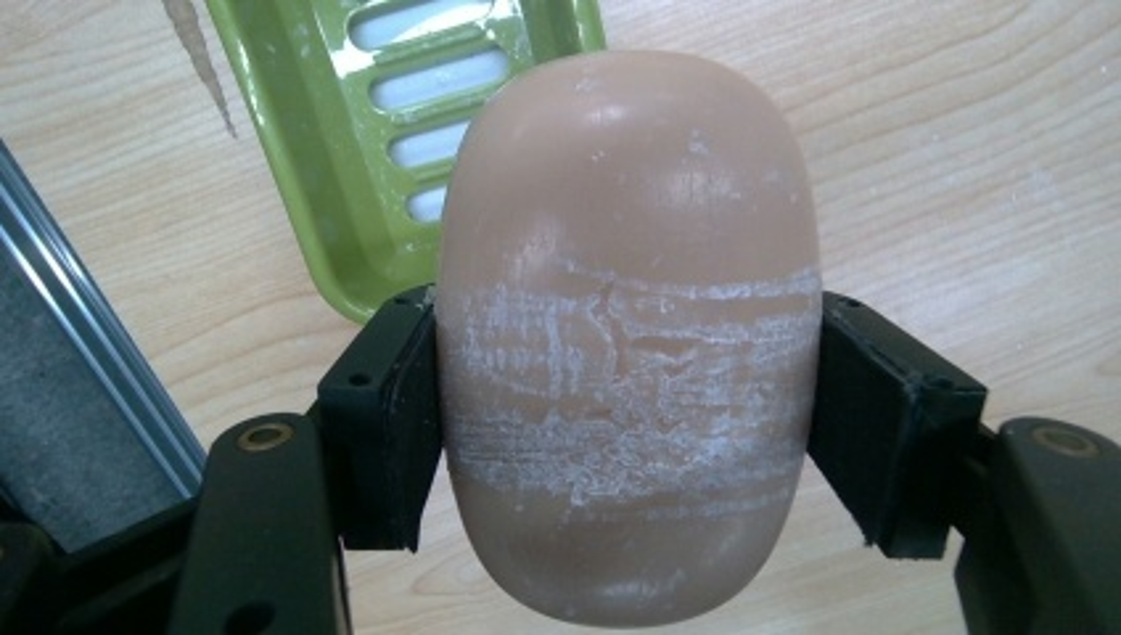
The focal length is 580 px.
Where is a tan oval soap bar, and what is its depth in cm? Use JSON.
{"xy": [627, 292], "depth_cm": 6.8}
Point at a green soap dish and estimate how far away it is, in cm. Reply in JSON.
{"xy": [368, 75], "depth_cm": 16.9}
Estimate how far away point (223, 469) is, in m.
0.063
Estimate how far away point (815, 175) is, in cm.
18.5
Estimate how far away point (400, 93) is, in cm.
17.2
